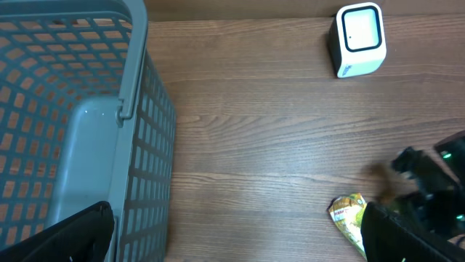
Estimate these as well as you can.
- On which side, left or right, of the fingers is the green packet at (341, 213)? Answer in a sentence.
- The lateral correction needed for the green packet at (341, 213) is to the right.
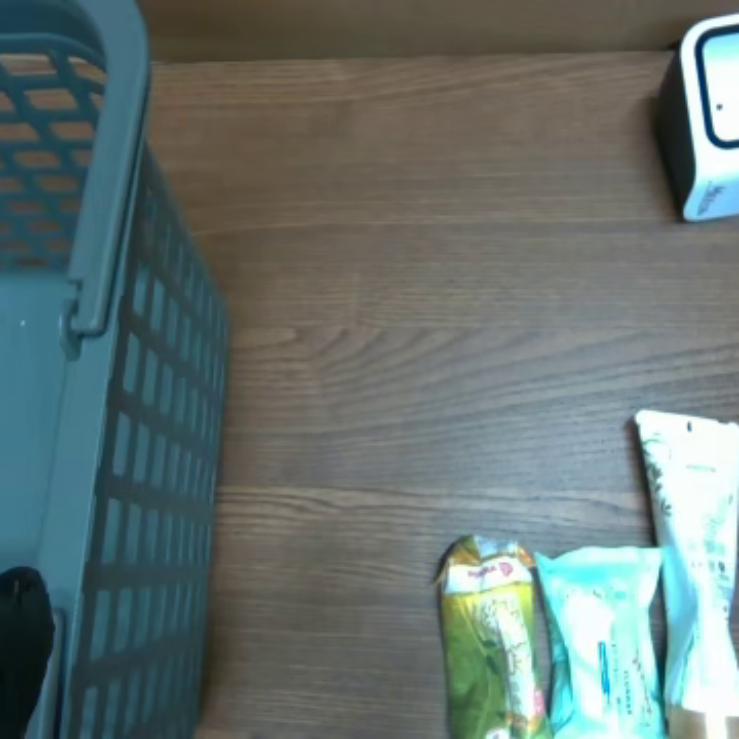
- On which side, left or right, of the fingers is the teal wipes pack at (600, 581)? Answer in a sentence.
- The lateral correction needed for the teal wipes pack at (600, 581) is to the right.
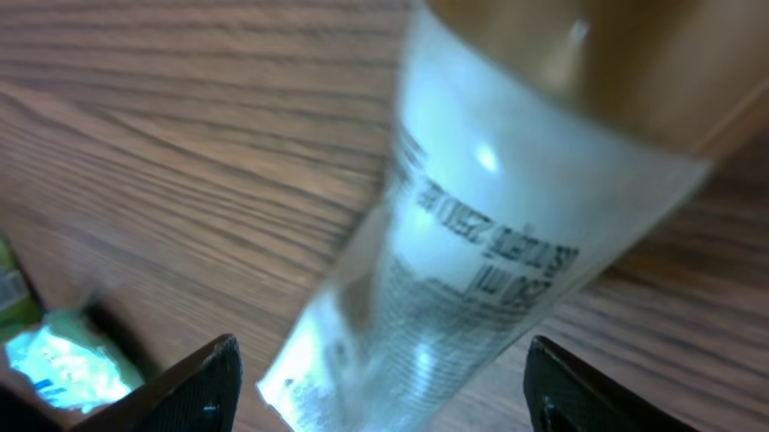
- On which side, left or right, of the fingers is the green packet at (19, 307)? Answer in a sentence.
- The lateral correction needed for the green packet at (19, 307) is to the left.
